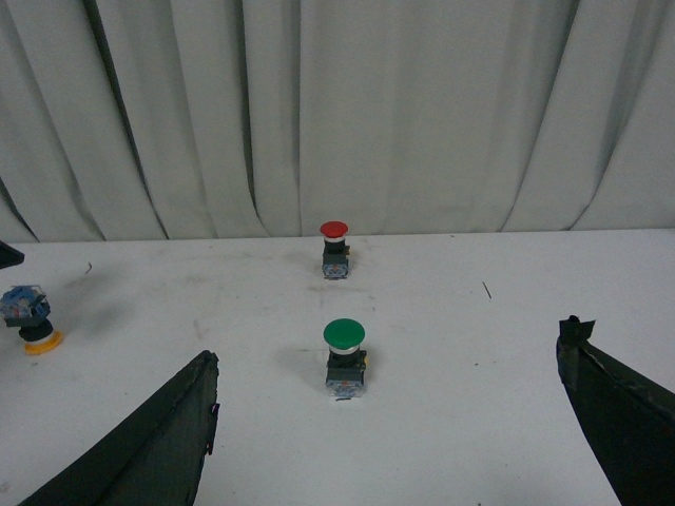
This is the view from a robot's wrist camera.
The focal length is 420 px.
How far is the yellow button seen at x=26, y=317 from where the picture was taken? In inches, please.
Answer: Depth: 18.0 inches.
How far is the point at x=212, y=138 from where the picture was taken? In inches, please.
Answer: Depth: 23.1 inches.
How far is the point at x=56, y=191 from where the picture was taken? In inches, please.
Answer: Depth: 25.7 inches.
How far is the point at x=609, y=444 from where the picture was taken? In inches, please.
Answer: Depth: 3.3 inches.
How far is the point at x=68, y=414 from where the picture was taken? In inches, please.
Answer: Depth: 16.0 inches.
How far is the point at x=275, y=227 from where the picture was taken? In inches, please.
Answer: Depth: 27.3 inches.
